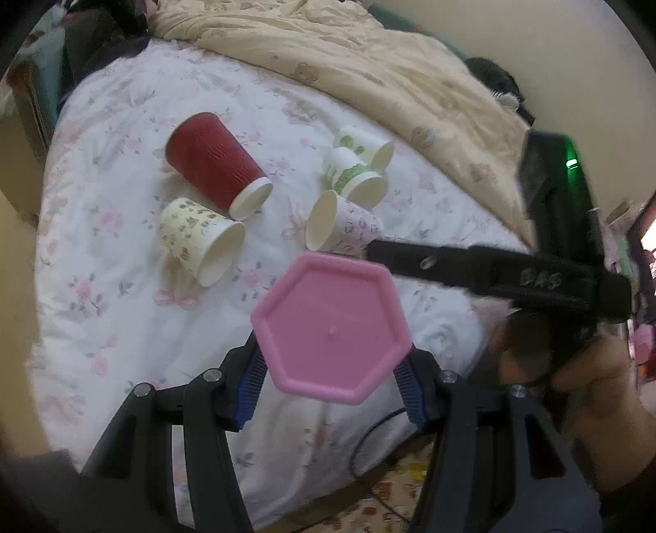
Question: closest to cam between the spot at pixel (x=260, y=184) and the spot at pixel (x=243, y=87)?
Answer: The spot at pixel (x=260, y=184).

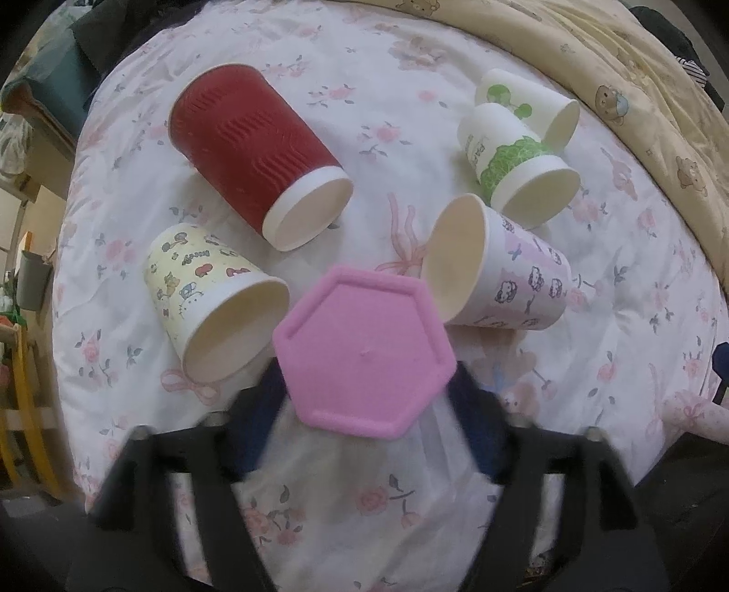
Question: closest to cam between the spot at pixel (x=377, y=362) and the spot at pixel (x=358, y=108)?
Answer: The spot at pixel (x=377, y=362).

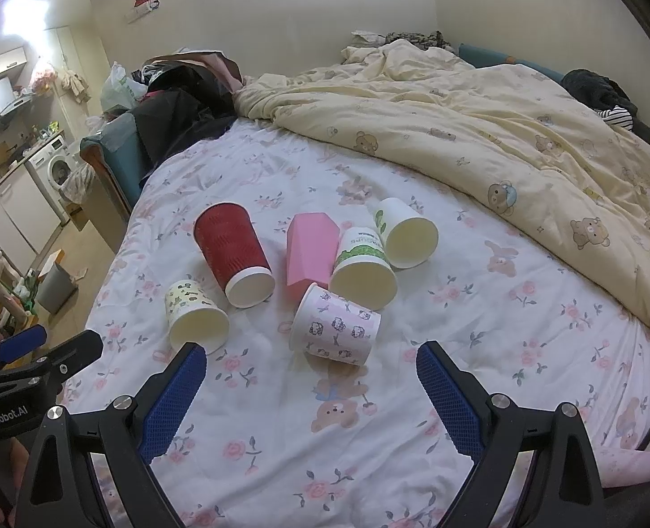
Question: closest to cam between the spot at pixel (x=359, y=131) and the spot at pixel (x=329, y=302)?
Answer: The spot at pixel (x=329, y=302).

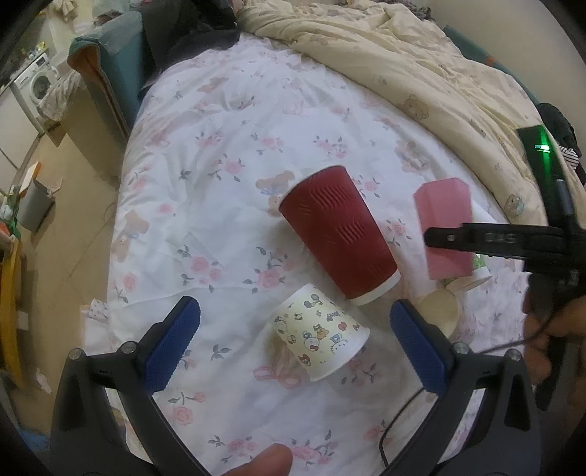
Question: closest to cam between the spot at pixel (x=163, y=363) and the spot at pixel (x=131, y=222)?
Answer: The spot at pixel (x=163, y=363).

